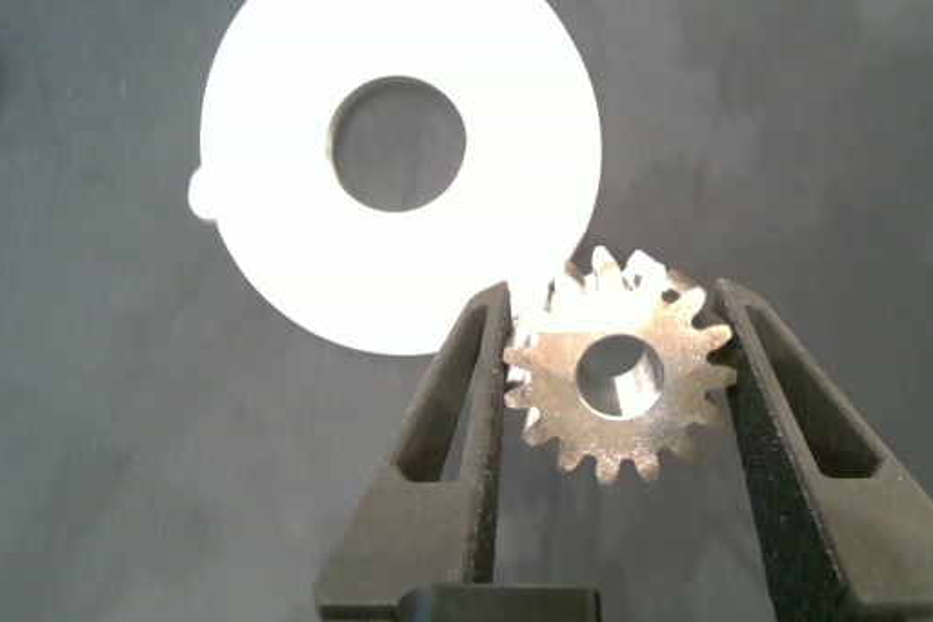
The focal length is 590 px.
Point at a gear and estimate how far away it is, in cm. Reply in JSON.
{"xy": [617, 415], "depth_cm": 10.5}
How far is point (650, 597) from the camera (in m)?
0.22
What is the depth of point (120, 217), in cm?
21.4
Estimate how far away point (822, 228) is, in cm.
20.2
